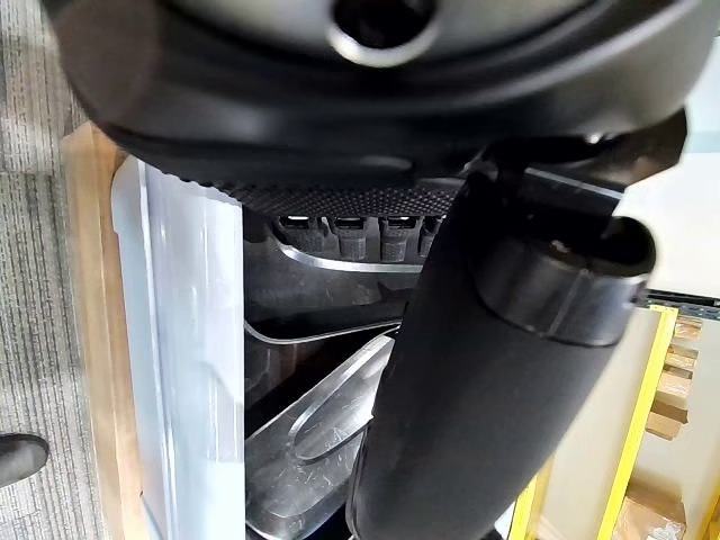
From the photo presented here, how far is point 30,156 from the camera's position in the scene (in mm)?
400

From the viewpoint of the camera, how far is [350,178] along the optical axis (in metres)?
0.068

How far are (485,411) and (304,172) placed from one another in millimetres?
64

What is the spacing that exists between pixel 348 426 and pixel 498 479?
0.209 metres

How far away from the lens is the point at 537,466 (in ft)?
0.270

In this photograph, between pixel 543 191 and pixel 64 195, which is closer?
pixel 543 191

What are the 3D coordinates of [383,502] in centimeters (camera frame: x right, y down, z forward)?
(0.2, 6.2, 9.8)

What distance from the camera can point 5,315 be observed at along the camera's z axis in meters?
0.411

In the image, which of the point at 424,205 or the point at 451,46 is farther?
the point at 424,205

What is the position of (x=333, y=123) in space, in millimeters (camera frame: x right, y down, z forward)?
(-7, -25, 53)

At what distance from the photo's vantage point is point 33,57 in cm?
38.2

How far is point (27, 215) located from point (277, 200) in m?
0.517

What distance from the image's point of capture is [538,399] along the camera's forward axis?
72mm

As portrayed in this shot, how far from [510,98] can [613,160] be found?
0.022m

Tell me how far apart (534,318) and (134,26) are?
7.7 cm

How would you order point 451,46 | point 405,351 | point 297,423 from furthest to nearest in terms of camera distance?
point 297,423 → point 405,351 → point 451,46

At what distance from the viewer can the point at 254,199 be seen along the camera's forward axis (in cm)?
8.5

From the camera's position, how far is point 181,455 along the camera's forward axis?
17.9 centimetres

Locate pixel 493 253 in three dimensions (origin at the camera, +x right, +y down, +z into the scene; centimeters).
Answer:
(2.3, -0.6, 6.6)

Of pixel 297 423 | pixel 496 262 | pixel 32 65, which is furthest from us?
pixel 32 65

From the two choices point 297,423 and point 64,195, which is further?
point 64,195

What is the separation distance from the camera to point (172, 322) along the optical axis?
0.164 metres
